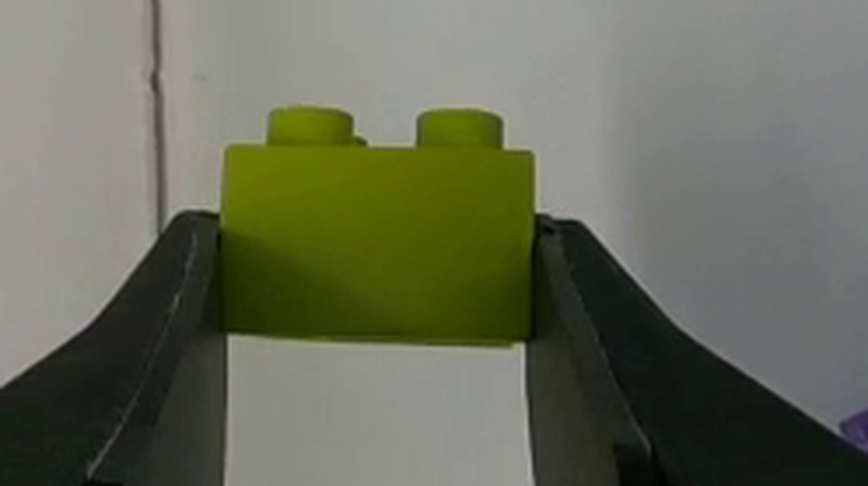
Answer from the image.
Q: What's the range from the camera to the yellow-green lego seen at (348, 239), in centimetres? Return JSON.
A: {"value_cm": 13.7}
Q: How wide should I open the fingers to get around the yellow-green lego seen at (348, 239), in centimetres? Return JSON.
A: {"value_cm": 1.9}
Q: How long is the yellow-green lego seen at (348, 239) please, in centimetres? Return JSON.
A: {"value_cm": 3.1}
